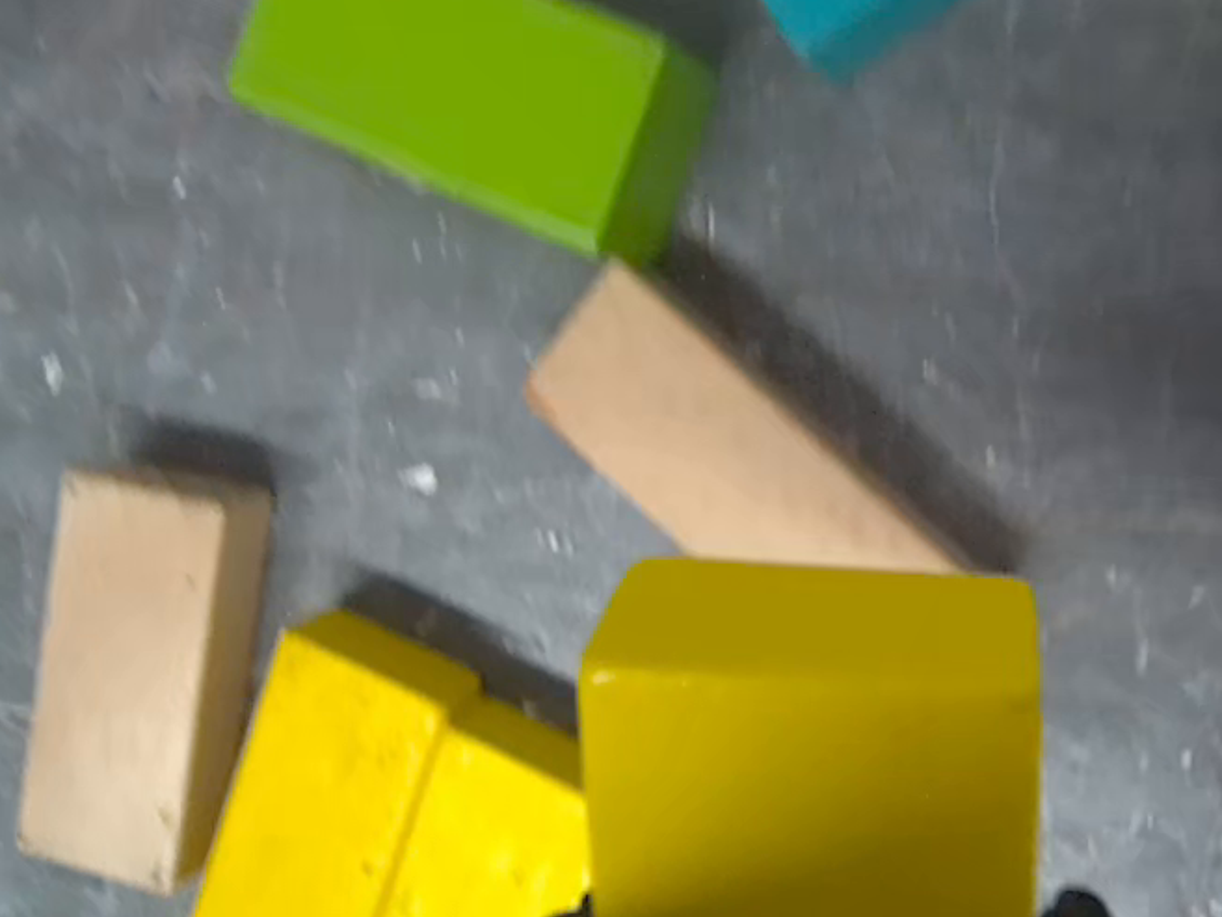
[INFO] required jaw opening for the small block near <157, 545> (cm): 3
